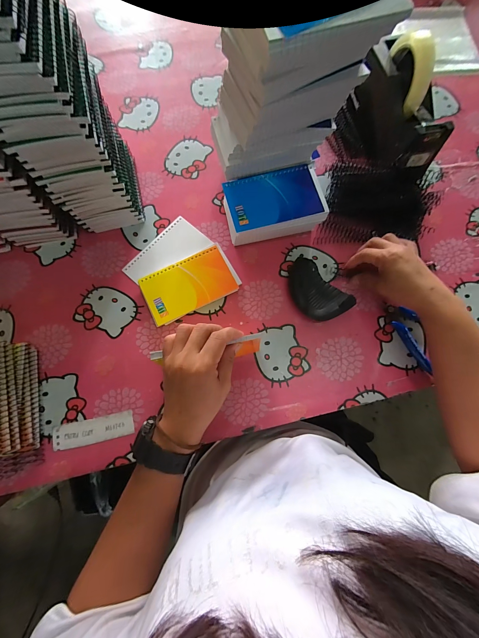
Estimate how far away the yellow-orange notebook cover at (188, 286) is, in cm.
38.2
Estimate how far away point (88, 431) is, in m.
0.339
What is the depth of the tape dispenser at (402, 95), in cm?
39.3
